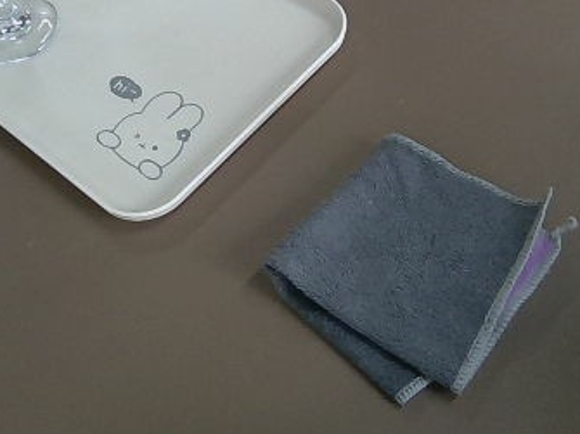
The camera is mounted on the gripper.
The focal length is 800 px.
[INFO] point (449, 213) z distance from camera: 47.0 cm
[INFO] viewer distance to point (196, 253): 48.2 cm
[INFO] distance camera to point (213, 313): 46.0 cm
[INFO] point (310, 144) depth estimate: 51.6 cm
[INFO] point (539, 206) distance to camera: 46.7 cm
